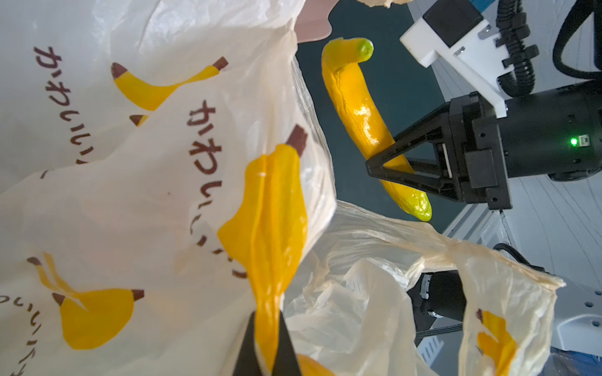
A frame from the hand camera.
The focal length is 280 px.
closer to camera: the surface at (176, 11) or the surface at (581, 362)?

the surface at (176, 11)

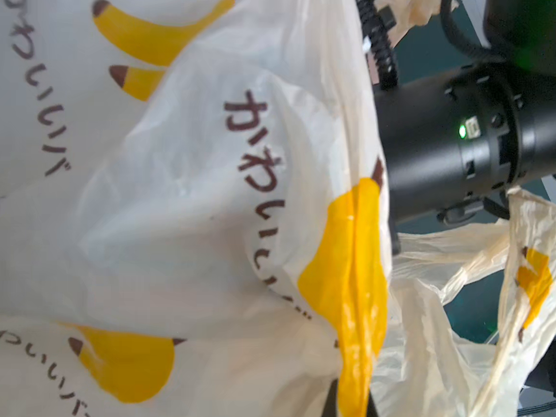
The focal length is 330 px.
closer to camera: the surface at (378, 273) or the surface at (519, 143)?

the surface at (378, 273)

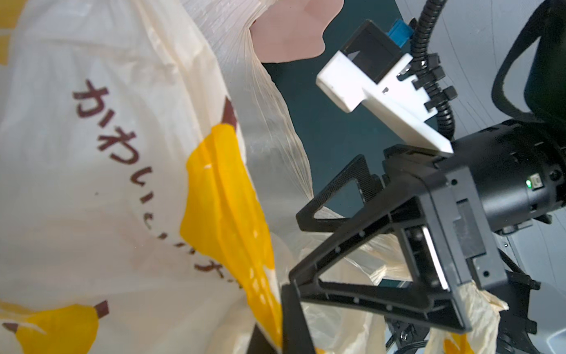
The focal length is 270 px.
closer to camera: the surface at (295, 305) or the surface at (423, 311)?

the surface at (295, 305)

